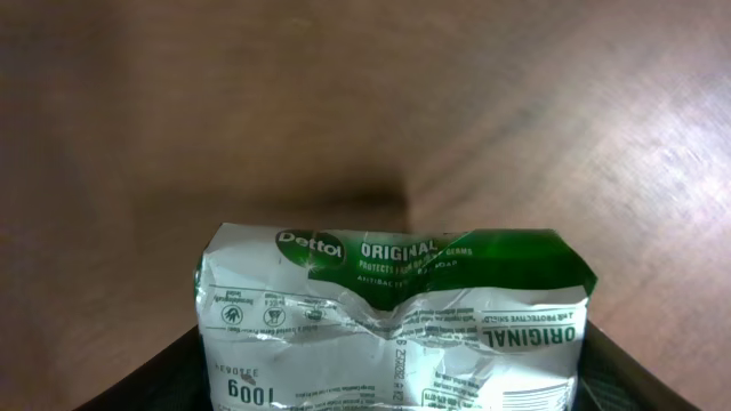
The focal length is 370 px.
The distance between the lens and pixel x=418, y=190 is 13.0 cm.
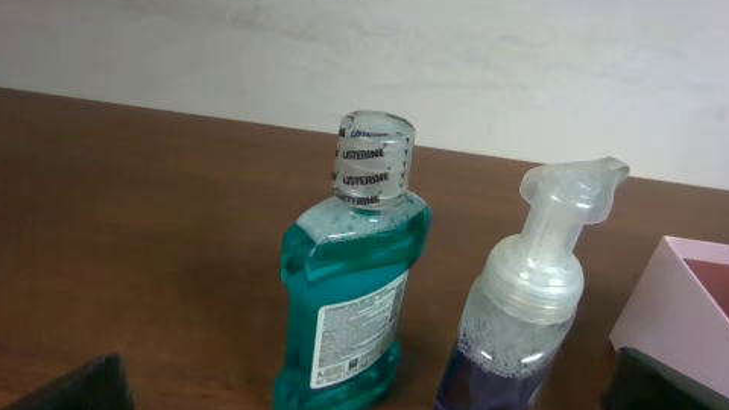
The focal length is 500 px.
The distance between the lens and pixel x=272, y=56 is 58.2 cm.
